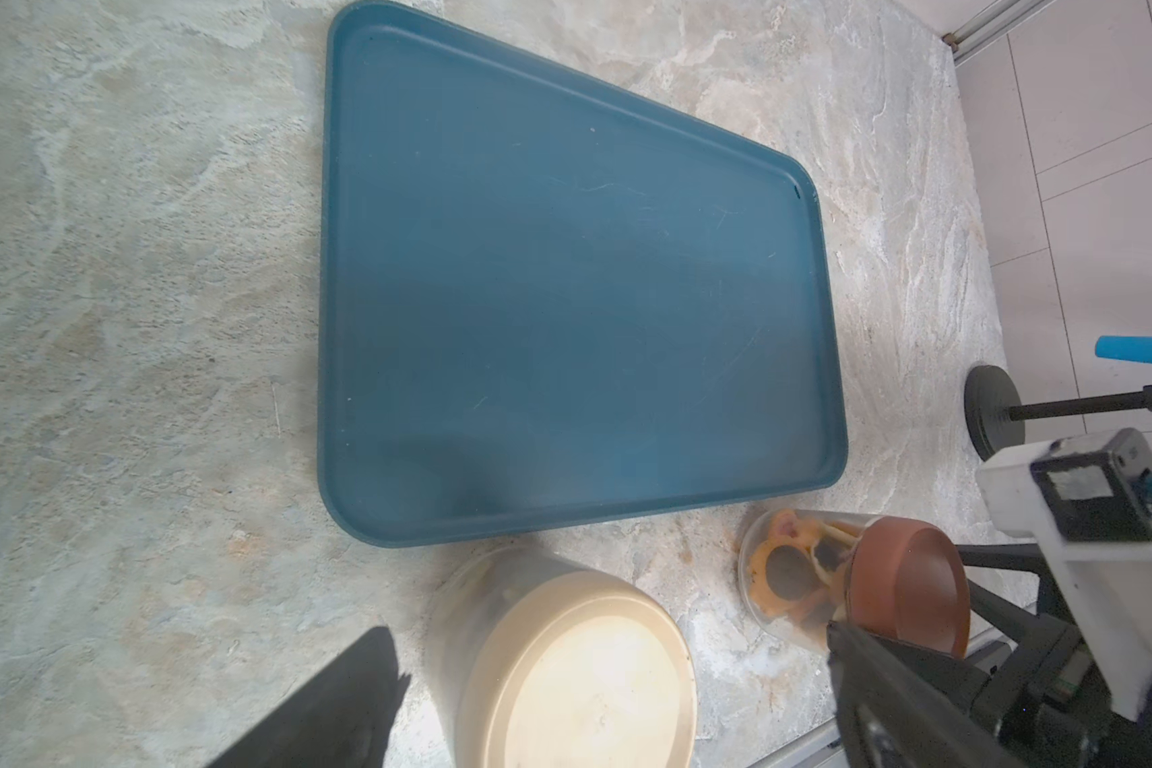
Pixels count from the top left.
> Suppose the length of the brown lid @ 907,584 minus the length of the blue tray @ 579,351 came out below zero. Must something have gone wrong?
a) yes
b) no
b)
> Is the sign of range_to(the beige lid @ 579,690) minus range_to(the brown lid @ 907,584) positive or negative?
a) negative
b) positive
a)
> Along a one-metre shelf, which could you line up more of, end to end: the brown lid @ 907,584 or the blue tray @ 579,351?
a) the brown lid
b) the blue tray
a)
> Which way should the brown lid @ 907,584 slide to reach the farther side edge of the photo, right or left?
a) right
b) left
b)
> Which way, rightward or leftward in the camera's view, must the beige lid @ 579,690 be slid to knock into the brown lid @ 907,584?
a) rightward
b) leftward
a)
